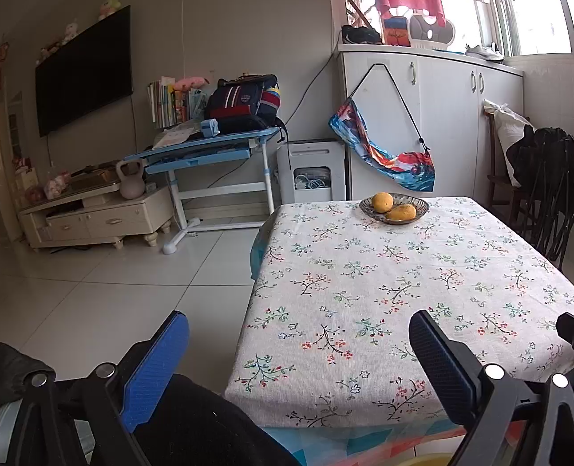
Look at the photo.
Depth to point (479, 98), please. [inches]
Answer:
Around 44.9 in
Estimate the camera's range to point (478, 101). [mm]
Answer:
Around 1149 mm
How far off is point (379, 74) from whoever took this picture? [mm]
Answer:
Around 1174 mm
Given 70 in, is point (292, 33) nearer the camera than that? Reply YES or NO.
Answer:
YES
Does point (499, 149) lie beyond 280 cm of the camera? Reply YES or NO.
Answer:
NO
